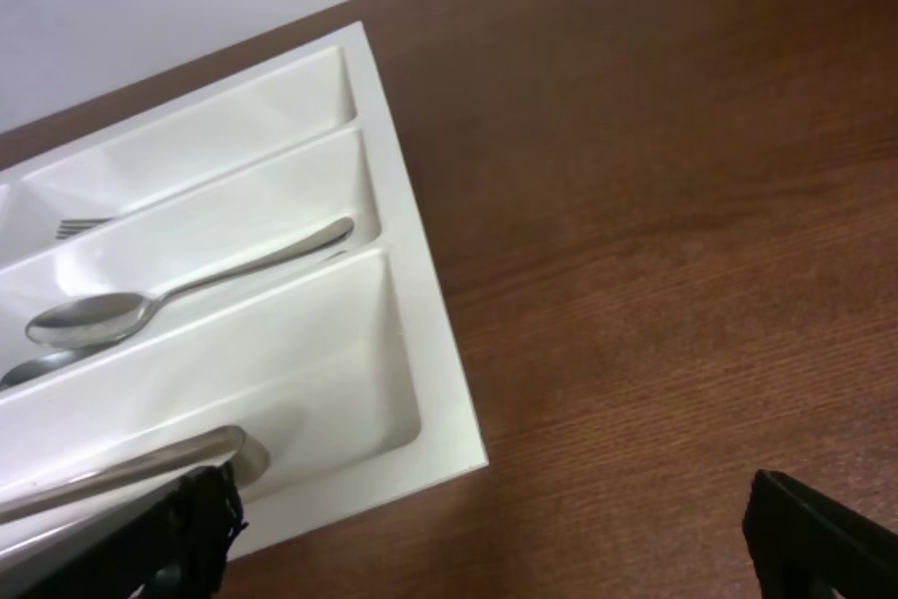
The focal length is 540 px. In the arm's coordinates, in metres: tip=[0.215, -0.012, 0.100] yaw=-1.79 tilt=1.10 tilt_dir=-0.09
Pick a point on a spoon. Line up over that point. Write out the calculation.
Spoon: at (98, 318)
Spot straight below the gripper: (566, 597)
Error right in the picture ≈ -0.254 m
Error up in the picture ≈ 0.146 m
Picture right, in the arm's axes = (cos(yaw), sin(yaw)) = (cos(-1.79), sin(-1.79)) = (-0.217, -0.976)
Picture up, in the arm's axes = (-sin(yaw), cos(yaw)) = (0.976, -0.217)
Move = error right · picture right + error up · picture up = -0.254 · (-0.217, -0.976) + 0.146 · (0.976, -0.217) = (0.198, 0.216) m
Target = tip + move = (0.215, -0.012) + (0.198, 0.216) = (0.413, 0.204) m
Distance to move = √(0.198² + 0.216²) = 0.293 m
Lined up to begin with (within 0.02 m)? 0.293 ≥ 0.02, so no
